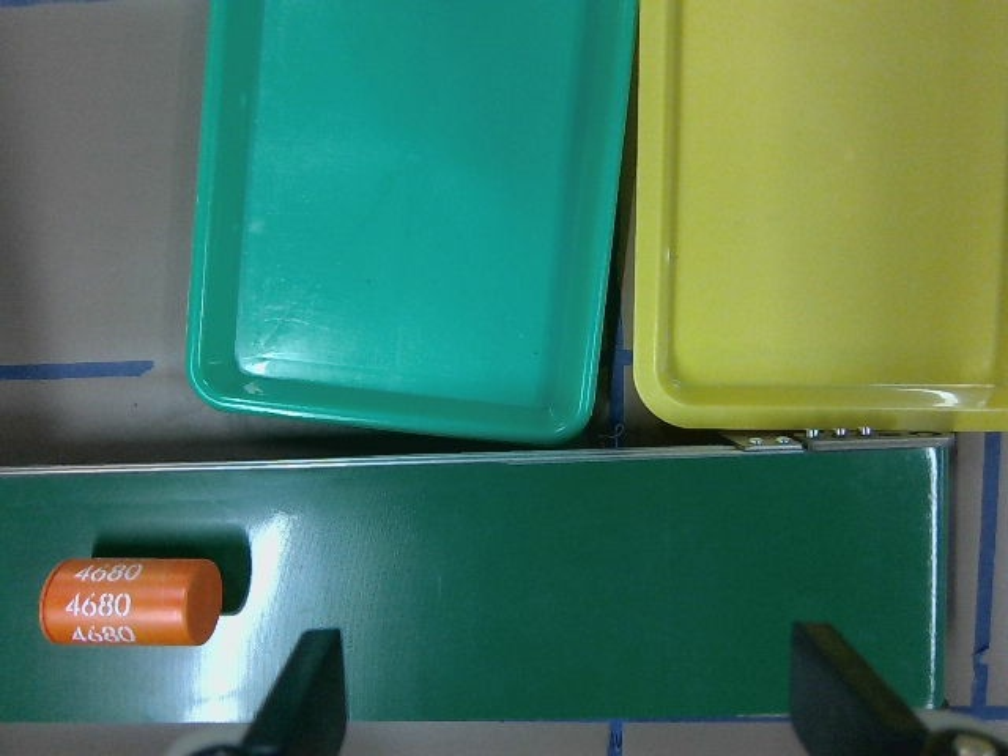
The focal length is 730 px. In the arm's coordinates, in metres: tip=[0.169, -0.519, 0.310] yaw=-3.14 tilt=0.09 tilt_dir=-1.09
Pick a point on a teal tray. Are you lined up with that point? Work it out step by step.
Teal tray: at (411, 158)
Spot straight below the gripper: (550, 470)
Error right in the picture ≈ -0.083 m
Error up in the picture ≈ 0.188 m
Picture right, in the arm's axes = (cos(yaw), sin(yaw)) = (cos(-3.14), sin(-3.14)) = (-1.000, -0.002)
Picture up, in the arm's axes = (-sin(yaw), cos(yaw)) = (0.002, -1.000)
Move = error right × picture right + error up × picture up = -0.083 × (-1.000, -0.002) + 0.188 × (0.002, -1.000) = (0.083, -0.188) m
Target = tip + move = (0.169, -0.519) + (0.083, -0.188) = (0.252, -0.707) m
Distance to move = √(0.083² + (-0.188)²) = 0.206 m
Lined up (within 0.02 m)? 0.206 ≥ 0.02, so no
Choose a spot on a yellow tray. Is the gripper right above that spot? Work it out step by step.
Yellow tray: at (821, 271)
Spot straight below the gripper: (550, 470)
Error right in the picture ≈ 0.170 m
Error up in the picture ≈ 0.111 m
Picture right, in the arm's axes = (cos(yaw), sin(yaw)) = (cos(-3.14), sin(-3.14)) = (-1.000, -0.002)
Picture up, in the arm's axes = (-sin(yaw), cos(yaw)) = (0.002, -1.000)
Move = error right × picture right + error up × picture up = 0.170 × (-1.000, -0.002) + 0.111 × (0.002, -1.000) = (-0.170, -0.111) m
Target = tip + move = (0.169, -0.519) + (-0.170, -0.111) = (-0.001, -0.630) m
Distance to move = √((-0.170)² + (-0.111)²) = 0.203 m
Lined up (within 0.02 m)? 0.203 ≥ 0.02, so no
